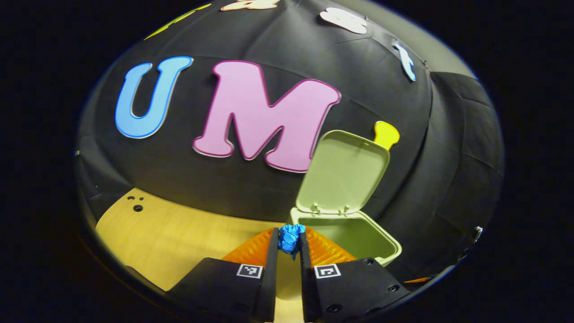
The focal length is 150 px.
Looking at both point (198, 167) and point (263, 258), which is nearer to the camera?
point (263, 258)

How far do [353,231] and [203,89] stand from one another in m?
0.606

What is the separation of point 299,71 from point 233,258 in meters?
0.444

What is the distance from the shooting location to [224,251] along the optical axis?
0.369 metres

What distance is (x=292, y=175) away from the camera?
44.7 centimetres

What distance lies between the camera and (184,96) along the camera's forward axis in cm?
28.4

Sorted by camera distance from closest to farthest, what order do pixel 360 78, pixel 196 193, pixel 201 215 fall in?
pixel 360 78 → pixel 196 193 → pixel 201 215

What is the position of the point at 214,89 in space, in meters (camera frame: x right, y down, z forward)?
(-0.194, -0.232, 0.298)

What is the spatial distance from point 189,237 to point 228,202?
0.227 m

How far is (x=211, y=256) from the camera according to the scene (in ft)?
1.070

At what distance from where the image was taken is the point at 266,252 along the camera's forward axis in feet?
0.291

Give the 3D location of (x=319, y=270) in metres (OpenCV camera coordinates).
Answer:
(0.019, 0.067, 0.059)

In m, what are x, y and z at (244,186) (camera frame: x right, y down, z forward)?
(-0.140, 0.077, 0.454)

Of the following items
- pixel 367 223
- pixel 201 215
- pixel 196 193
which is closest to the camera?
pixel 367 223

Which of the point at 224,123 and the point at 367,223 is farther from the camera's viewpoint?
the point at 224,123

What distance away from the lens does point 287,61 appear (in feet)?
0.994

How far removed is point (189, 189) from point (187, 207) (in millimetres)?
166

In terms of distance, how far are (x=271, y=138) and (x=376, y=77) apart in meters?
0.437

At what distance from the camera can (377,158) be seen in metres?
0.266

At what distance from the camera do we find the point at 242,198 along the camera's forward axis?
48.2 cm

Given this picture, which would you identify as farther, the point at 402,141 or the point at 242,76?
the point at 402,141

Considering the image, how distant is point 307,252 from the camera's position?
89 millimetres

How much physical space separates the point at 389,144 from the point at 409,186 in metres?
0.337
